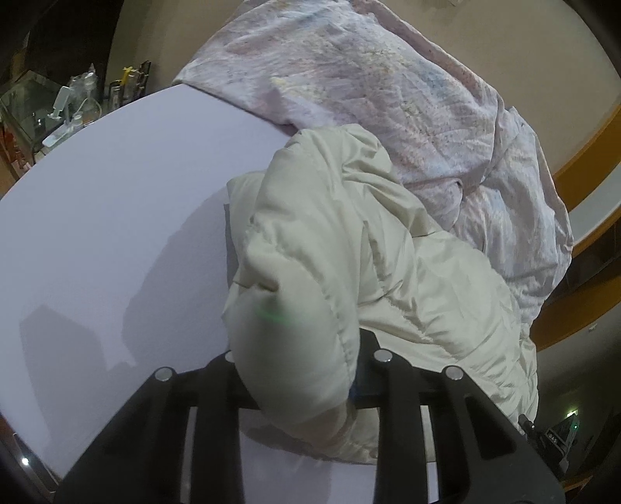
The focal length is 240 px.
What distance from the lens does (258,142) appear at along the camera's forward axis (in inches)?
11.03

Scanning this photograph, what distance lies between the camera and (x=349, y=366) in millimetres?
67

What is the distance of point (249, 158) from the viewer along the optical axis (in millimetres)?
252

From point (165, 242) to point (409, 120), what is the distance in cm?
37.2

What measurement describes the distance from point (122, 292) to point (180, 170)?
0.398 feet

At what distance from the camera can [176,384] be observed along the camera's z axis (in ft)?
0.20

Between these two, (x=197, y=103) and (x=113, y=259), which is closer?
(x=113, y=259)

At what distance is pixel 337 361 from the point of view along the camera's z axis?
6.3 centimetres

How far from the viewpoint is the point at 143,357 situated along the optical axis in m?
0.11

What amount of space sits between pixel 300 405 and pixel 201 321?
4.42 inches

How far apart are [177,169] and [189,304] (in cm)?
12.7

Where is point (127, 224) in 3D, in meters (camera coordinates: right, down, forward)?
(-0.137, -0.021, 0.140)

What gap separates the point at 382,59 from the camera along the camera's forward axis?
0.26 meters

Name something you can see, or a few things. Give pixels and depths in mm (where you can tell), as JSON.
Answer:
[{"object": "cream quilted puffer jacket", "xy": [373, 248]}, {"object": "crumpled pink-and-white patterned quilt", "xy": [408, 89], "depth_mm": 287}]

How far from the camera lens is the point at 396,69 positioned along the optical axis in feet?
0.88

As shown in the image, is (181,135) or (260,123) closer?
(181,135)

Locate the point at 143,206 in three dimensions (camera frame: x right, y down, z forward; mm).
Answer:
(-132, -37, 154)

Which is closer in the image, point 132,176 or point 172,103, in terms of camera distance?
point 132,176
